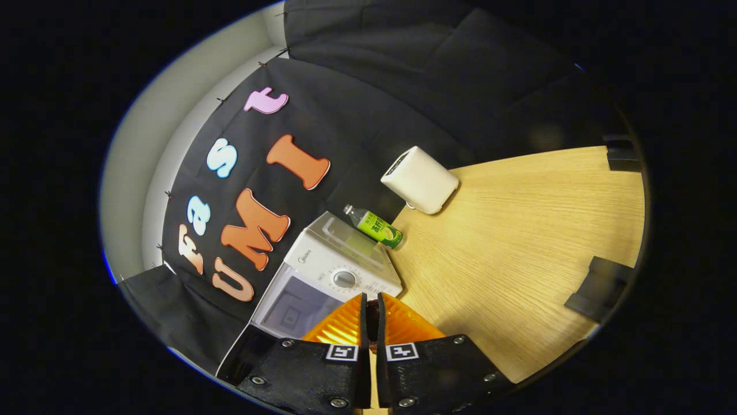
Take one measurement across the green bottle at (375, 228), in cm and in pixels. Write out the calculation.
Actual size ≈ 18.8 cm
Opposite edges: (345, 208), (399, 244)
Size in the image = √((399 − 345)² + (244 − 208)²) = 65 px
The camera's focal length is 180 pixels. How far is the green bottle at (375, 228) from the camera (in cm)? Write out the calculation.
Distance from the camera = focal length × actual size / size in the image = 180 × 18.8 / 65 = 52.1 cm
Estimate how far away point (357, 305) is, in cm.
11.2
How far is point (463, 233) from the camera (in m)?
0.316
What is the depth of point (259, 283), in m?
0.750
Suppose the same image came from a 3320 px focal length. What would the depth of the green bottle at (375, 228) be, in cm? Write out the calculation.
Distance from the camera = focal length × actual size / size in the image = 3320 × 18.8 / 65 = 960.2 cm
